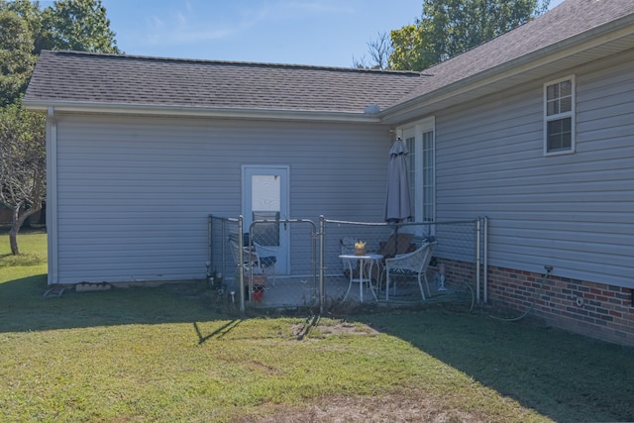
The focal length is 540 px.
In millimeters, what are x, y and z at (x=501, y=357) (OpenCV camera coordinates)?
(1745, 1376, 5148)

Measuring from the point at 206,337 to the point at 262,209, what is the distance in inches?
172

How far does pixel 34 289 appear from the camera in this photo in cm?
903

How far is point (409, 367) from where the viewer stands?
484cm

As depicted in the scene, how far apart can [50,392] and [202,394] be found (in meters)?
1.17

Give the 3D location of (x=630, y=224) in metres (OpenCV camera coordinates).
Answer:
(3.20, 0.13, 5.55)

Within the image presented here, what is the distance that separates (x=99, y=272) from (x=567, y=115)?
759cm

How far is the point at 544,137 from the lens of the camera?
6.75m

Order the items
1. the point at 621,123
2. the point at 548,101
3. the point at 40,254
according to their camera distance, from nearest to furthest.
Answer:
the point at 621,123
the point at 548,101
the point at 40,254

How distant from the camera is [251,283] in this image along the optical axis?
7.08 meters

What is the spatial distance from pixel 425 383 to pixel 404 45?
28.5 metres

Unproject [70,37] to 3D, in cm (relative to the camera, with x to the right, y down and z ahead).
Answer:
(-1506, -1067, 3334)

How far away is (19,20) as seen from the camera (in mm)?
26062

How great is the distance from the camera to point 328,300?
23.7ft

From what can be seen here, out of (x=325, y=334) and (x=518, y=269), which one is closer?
(x=325, y=334)

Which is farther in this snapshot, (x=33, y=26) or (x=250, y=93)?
(x=33, y=26)

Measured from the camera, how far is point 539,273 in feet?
22.6

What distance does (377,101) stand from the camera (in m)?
10.8

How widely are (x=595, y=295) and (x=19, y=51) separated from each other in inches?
1102

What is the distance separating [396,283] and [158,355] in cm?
455

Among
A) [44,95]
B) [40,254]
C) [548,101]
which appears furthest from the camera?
[40,254]

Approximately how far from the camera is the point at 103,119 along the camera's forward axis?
30.2 ft

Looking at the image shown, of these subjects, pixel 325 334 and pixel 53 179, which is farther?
pixel 53 179
